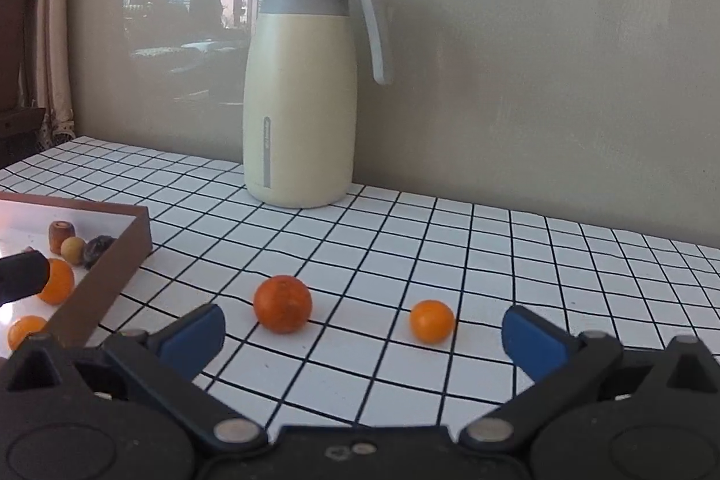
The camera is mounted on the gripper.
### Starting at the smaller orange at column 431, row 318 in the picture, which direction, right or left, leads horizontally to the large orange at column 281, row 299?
Left.

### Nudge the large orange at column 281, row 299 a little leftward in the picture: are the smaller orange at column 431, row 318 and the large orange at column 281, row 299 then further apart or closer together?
Further apart.

